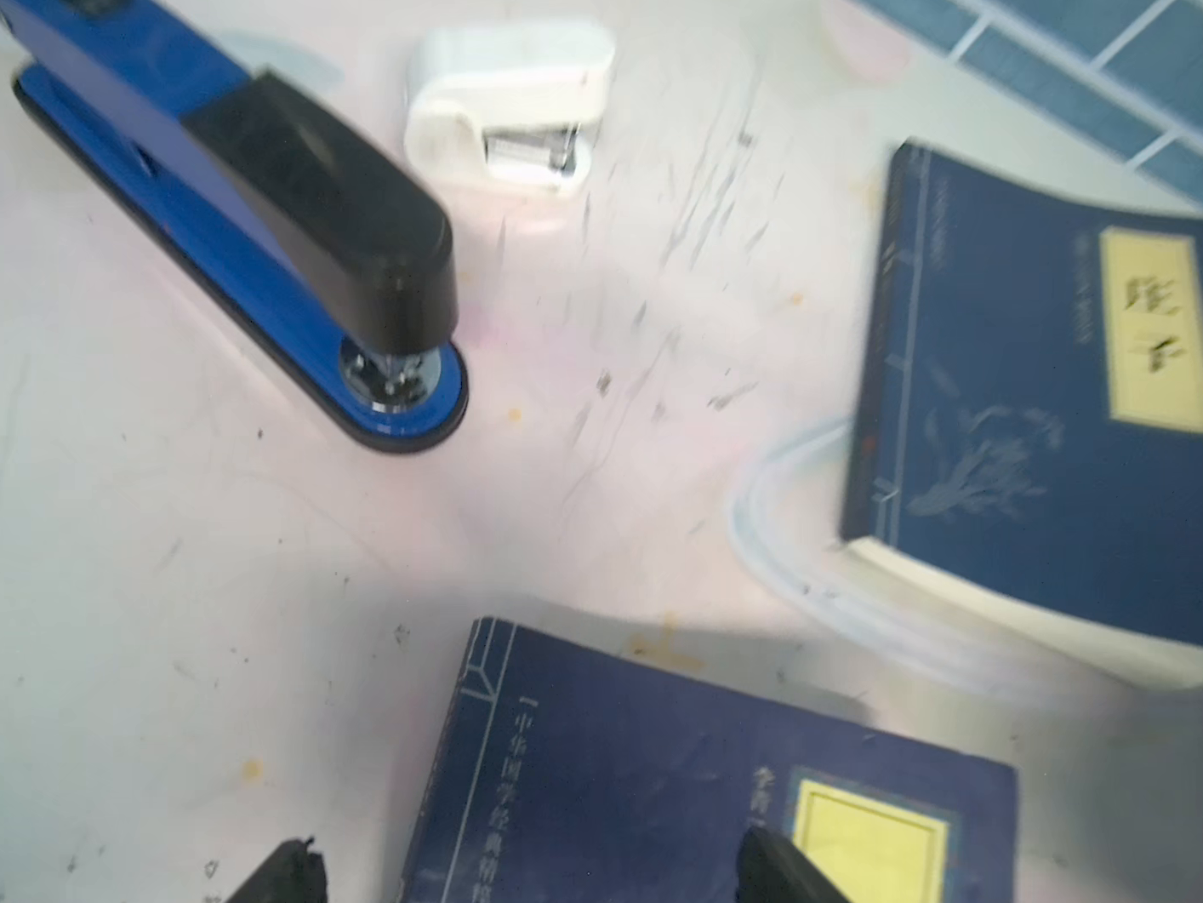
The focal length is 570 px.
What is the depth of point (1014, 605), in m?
0.18
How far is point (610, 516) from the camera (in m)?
0.18
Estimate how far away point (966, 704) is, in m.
0.19
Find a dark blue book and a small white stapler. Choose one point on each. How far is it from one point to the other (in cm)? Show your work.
Dark blue book: at (1062, 485), depth ≈ 19.6 cm
Small white stapler: at (506, 84), depth ≈ 16.8 cm
Difference in the image plane ≈ 21.8 cm
Depth difference = 19.6 - 16.8 = 2.8 cm
Total distance = sqrt(difference in the image plane^2 + depth difference^2) = sqrt(21.8^2 + 2.8^2) = 22.0 cm
